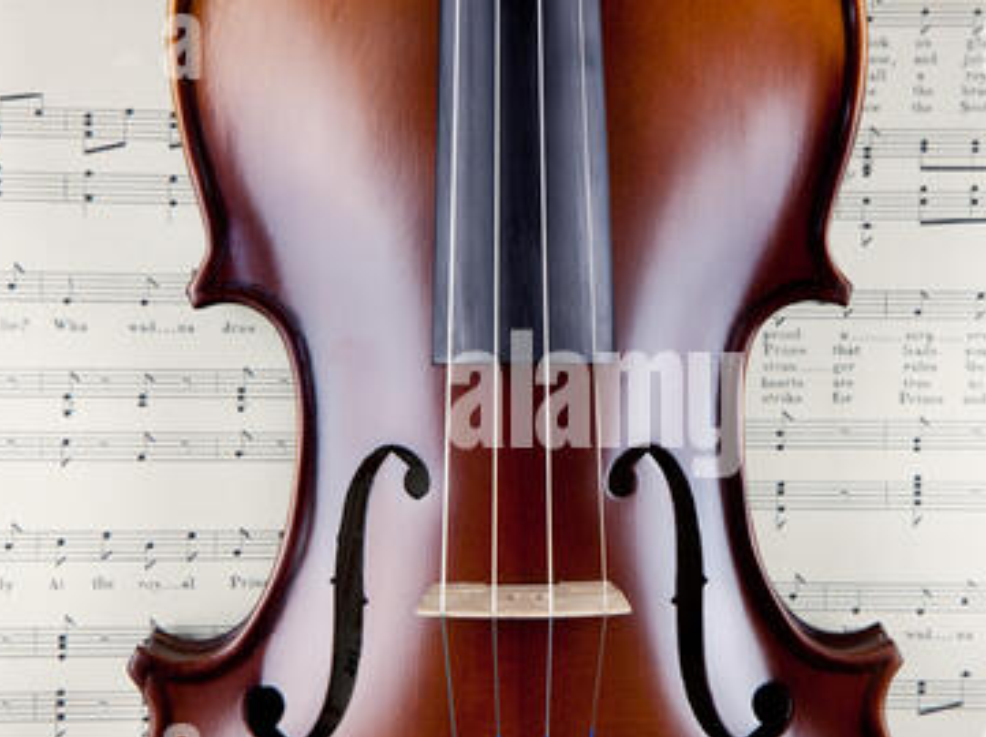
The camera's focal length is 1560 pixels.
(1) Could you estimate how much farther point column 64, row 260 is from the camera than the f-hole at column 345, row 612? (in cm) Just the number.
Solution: 9.4
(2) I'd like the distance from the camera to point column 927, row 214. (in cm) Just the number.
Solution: 44.0
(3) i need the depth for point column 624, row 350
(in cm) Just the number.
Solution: 34.8
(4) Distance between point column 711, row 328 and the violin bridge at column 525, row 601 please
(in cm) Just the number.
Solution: 7.5
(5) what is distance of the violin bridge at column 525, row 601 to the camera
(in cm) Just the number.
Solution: 33.0
